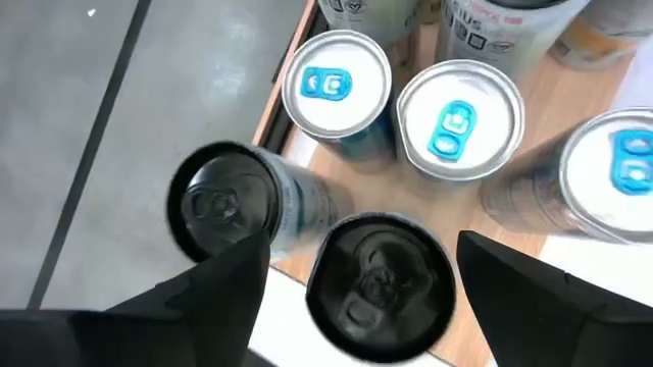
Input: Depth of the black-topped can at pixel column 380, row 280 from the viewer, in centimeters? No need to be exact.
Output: 12 centimeters
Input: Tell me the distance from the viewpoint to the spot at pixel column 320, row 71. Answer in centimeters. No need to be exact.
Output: 15 centimeters
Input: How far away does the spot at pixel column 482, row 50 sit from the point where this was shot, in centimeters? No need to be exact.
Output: 14 centimeters
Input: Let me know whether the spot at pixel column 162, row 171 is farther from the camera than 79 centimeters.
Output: yes
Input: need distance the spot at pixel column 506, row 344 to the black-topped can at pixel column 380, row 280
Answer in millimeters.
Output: 48 millimeters
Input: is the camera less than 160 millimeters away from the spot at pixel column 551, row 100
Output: no
